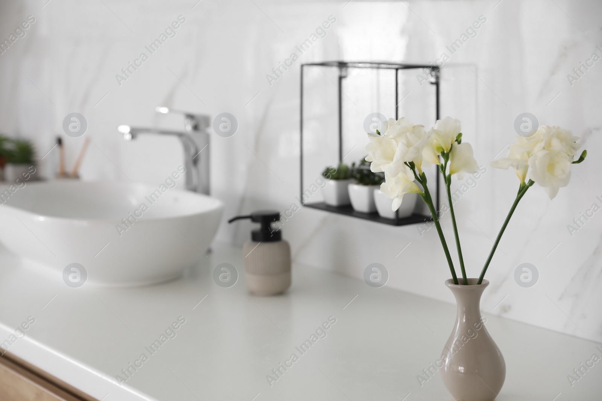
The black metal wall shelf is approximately 0.25 m in width.
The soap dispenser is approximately 0.08 m in width.
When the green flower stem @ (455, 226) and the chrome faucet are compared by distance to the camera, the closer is the green flower stem.
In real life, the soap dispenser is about 0.14 m long.
